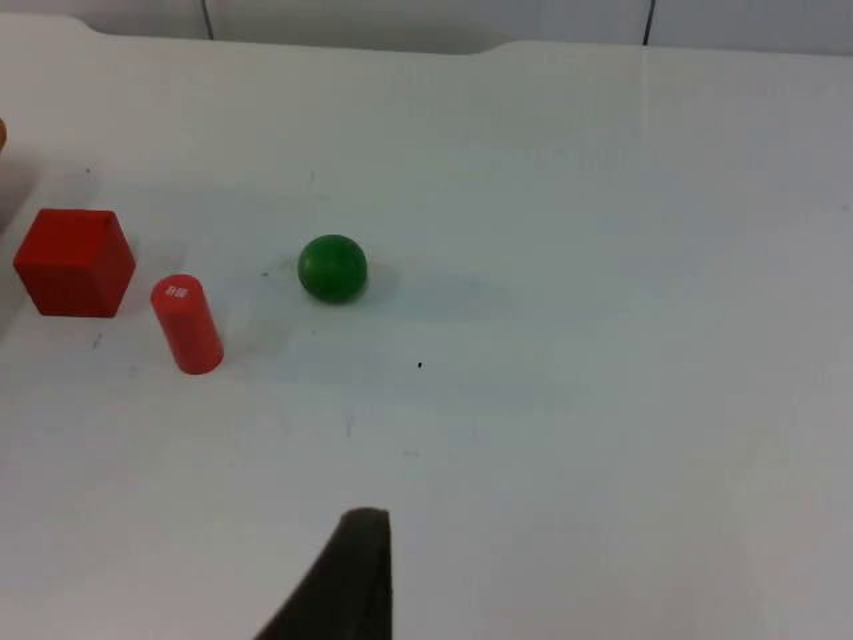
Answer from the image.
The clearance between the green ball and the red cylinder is 6.2 cm.
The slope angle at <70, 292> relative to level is 88 deg.
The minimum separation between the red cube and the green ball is 11.5 cm.
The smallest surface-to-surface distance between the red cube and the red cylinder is 6.0 cm.
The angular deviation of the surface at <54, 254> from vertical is 84 deg.
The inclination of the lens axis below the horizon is 48 deg.
